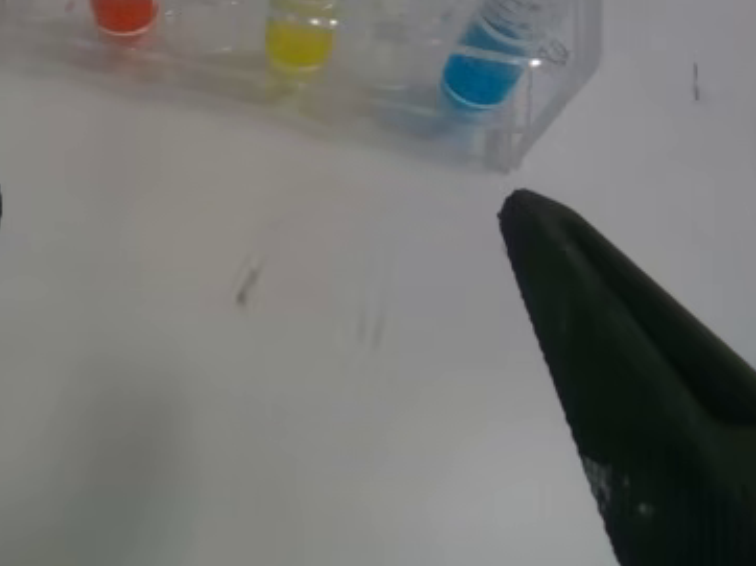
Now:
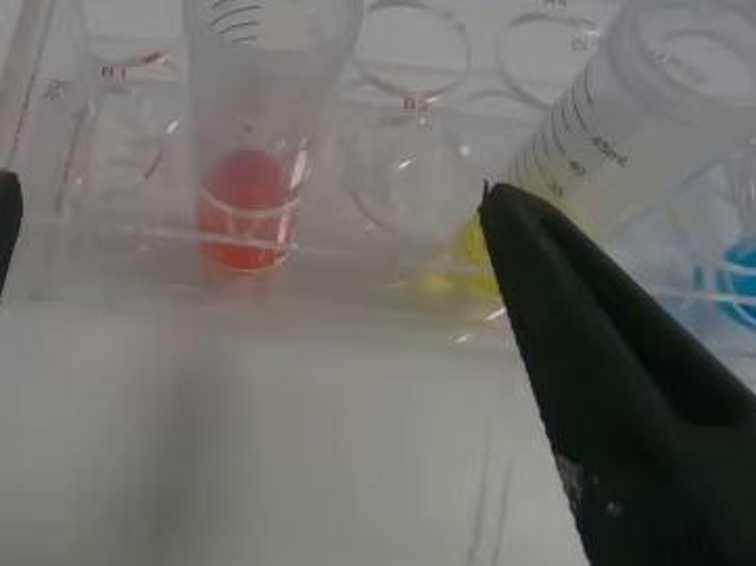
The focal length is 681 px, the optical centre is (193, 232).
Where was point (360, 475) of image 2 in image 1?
[187, 196]
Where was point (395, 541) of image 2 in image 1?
[203, 238]
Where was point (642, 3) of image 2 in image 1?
out of view
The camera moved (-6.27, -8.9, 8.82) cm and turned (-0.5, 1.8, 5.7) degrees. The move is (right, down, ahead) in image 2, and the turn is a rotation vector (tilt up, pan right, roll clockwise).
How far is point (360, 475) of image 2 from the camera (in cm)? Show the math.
Match in image 1: (187, 196)
Lens distortion: small
Corrected for the turn = (187, 196) rotated by (0.5, -1.8, -5.7) degrees = (162, 192)
Shift in y = 192 - 475 = -283 px
Pixels from centre = 192 - 232 = -40 px
Depth = (focal length × move down - pixels from centre × move ahead) / shift = (681 × (-8.9) - (-40) × 8.82) / (-283) = (-6060.9 - (-352.8)) / (-283) = -5708.1 / (-283) = 20.2 cm
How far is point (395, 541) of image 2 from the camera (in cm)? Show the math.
Match in image 1: (203, 238)
Lens distortion: small
Corrected for the turn = (203, 238) rotated by (0.5, -1.8, -5.7) degrees = (182, 232)
Shift in y = 232 - 541 = -309 px
Pixels from centre = 232 - 232 = 0 px
Depth = (focal length × move down - pixels from centre × move ahead) / shift = (681 × (-8.9) - 0 × 8.82) / (-309) = (-6060.9 - 0) / (-309) = -6060.9 / (-309) = 19.6 cm
